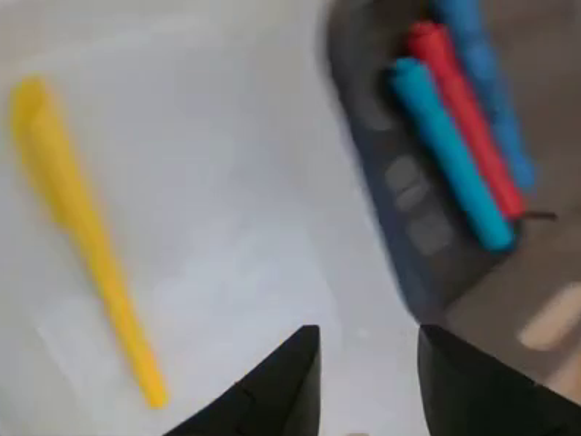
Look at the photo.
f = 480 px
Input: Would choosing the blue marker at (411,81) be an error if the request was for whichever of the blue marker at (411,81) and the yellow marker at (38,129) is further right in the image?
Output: No
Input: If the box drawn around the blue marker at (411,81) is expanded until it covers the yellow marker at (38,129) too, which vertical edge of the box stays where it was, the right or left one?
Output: Right
